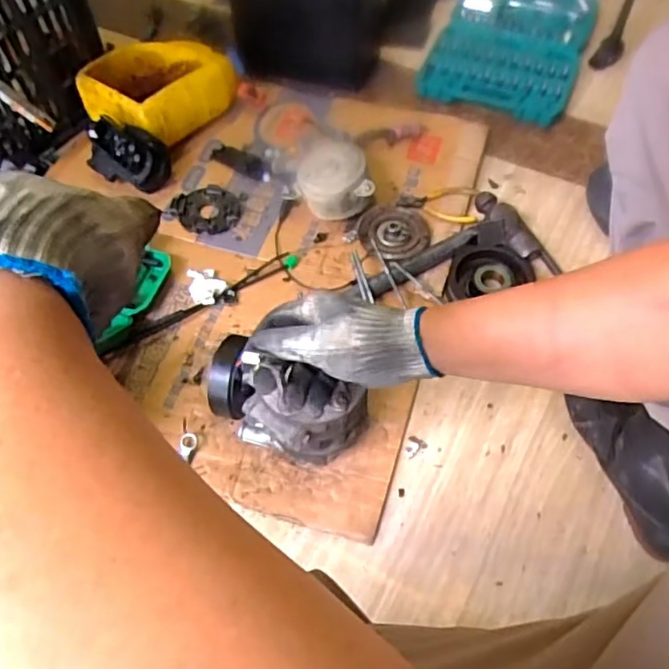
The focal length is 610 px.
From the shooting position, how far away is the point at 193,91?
0.964 m

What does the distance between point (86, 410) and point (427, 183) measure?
86.6 centimetres

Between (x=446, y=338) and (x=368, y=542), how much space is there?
31.9cm

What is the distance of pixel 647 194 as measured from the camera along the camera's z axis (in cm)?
44.8

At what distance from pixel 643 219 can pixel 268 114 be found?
27.95 inches

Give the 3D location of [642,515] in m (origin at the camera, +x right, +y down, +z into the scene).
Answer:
(0.319, 0.187, 0.636)

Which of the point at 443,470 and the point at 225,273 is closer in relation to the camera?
the point at 443,470

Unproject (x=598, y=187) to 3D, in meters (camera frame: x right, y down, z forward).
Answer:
(0.396, -0.221, 0.925)

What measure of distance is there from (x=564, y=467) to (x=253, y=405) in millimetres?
369

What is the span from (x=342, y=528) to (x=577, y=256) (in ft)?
1.697

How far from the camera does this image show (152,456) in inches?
5.46

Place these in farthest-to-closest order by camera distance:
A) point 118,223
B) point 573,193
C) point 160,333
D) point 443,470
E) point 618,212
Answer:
point 573,193 → point 160,333 → point 443,470 → point 618,212 → point 118,223

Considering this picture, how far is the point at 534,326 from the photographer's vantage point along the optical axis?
41.2 centimetres

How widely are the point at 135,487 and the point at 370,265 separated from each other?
762 millimetres

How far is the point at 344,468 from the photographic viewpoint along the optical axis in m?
0.709

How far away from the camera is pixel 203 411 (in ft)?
2.449

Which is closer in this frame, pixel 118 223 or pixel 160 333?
pixel 118 223

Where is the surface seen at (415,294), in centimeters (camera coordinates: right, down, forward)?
(10.9, -5.3, 82.5)

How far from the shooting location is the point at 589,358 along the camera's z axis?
1.312 feet

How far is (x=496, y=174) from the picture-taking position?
990 millimetres

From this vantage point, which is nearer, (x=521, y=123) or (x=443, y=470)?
(x=443, y=470)

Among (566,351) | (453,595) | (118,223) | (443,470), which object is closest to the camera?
(118,223)

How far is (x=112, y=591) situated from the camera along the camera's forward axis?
111 mm
